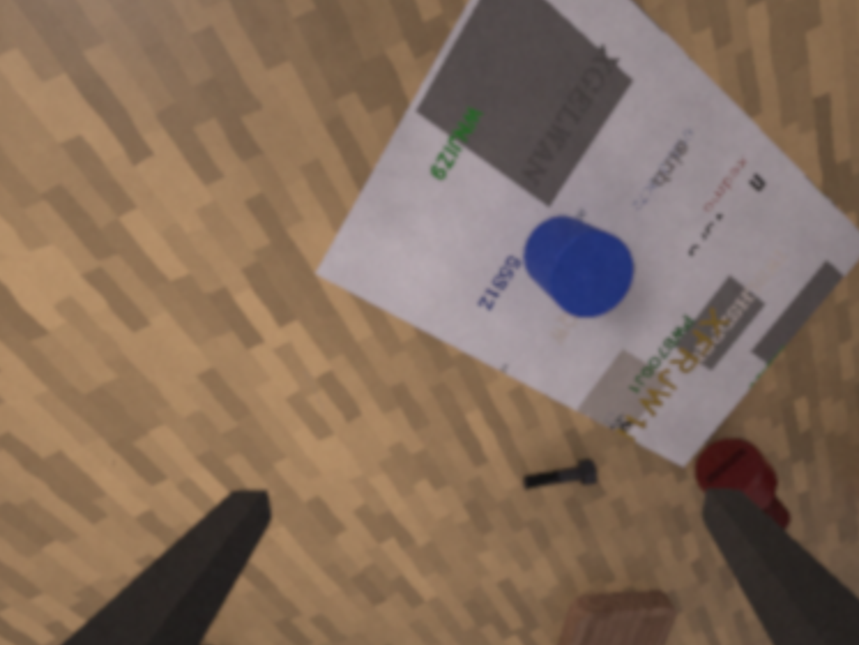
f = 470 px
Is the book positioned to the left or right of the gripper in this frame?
right
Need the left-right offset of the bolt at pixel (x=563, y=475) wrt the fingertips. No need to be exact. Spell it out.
thirty-nine millimetres right
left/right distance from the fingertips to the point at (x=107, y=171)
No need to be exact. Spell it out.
one hundred thirty-five millimetres left
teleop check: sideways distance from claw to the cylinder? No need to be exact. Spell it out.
thirty millimetres right
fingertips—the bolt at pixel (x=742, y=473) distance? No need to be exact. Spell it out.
two hundred eleven millimetres
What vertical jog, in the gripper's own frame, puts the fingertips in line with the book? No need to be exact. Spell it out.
sixty-four millimetres up
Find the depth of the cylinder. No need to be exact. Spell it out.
one hundred fifty-six millimetres
